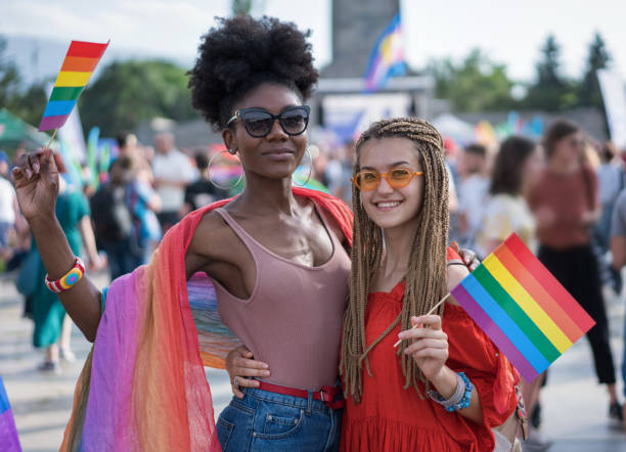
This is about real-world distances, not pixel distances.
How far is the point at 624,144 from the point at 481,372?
6555 millimetres

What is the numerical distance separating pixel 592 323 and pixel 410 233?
1.98 feet

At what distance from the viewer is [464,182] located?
6.43 metres

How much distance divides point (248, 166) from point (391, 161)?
0.51m

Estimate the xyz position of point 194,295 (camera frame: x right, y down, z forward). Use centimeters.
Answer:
(-43, 25, 233)

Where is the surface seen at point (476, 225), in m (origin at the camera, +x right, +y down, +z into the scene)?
(1.40, 0.00, 5.44)

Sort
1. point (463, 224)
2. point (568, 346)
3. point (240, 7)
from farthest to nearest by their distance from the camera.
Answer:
point (240, 7), point (463, 224), point (568, 346)

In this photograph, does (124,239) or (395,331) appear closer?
(395,331)

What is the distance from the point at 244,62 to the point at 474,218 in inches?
153

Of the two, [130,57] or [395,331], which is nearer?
[395,331]

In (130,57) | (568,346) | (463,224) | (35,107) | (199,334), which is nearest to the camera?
(568,346)

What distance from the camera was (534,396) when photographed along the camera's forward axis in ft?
13.5

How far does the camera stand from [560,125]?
471cm

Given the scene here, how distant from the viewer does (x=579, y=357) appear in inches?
246

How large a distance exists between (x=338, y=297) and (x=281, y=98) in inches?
28.1

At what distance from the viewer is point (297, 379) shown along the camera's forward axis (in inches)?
81.4

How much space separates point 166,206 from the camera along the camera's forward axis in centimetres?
935

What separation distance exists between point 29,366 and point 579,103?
51601 millimetres

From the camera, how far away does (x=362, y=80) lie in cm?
2761

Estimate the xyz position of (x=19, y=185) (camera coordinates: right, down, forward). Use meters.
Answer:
(-0.88, -0.12, 1.92)

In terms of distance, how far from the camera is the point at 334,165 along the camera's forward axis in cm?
1298

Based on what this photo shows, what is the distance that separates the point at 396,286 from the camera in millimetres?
2029

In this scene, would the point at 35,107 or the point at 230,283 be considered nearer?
the point at 230,283
